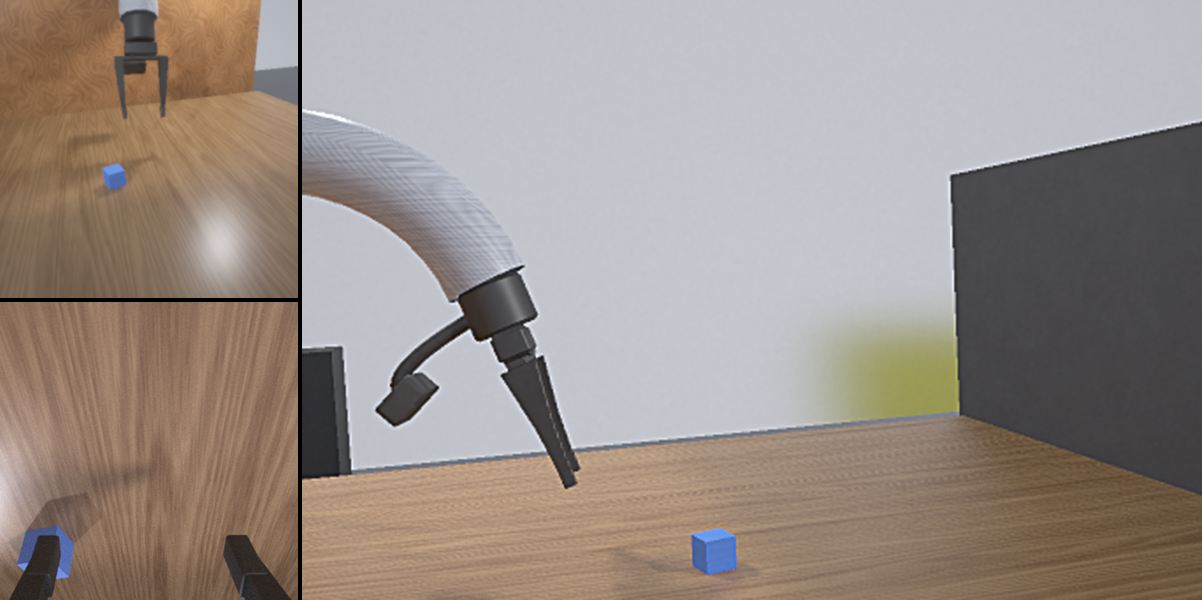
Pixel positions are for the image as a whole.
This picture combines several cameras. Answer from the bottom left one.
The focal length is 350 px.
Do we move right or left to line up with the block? Left
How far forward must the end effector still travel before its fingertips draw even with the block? 3.9 inches
